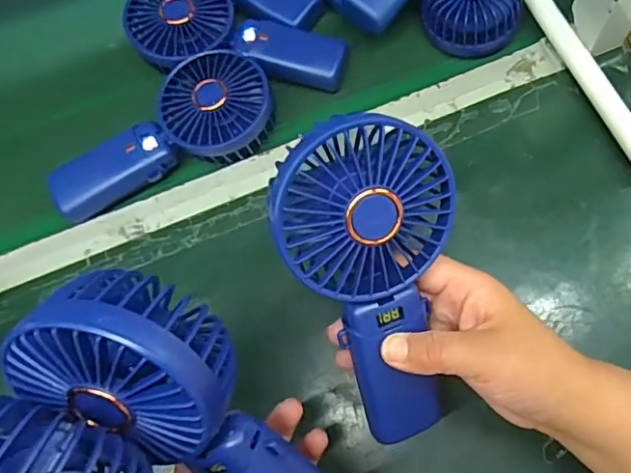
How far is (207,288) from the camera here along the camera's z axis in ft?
1.405

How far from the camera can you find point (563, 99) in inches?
16.87

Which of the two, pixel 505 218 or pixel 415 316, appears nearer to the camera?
pixel 415 316

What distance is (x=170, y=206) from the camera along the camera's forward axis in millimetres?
454

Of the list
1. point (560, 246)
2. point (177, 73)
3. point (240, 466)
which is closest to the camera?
point (240, 466)

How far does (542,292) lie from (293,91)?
264mm

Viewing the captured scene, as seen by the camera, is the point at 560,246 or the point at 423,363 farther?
the point at 560,246

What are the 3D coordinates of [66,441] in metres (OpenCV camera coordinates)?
(-0.091, 0.076, 0.225)

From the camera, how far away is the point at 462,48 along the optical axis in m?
0.451

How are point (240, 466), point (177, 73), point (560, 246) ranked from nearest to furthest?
point (240, 466)
point (560, 246)
point (177, 73)

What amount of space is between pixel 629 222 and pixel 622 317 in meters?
0.075

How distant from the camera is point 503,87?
44.6 centimetres

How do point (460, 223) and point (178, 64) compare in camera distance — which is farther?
point (178, 64)

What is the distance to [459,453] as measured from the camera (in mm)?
372

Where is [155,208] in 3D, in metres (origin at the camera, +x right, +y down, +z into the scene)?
(-0.122, -0.023, 0.456)

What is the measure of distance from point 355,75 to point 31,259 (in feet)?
0.978

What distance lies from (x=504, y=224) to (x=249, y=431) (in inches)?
9.86

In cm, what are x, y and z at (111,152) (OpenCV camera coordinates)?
(-15.3, -6.6, 44.7)

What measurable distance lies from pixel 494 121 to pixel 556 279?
0.455 feet

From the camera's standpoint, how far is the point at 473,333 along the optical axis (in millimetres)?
268

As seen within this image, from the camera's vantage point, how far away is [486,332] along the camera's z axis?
26.7 centimetres

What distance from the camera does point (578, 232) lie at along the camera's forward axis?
1.317ft

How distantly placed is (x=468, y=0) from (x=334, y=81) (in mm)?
130
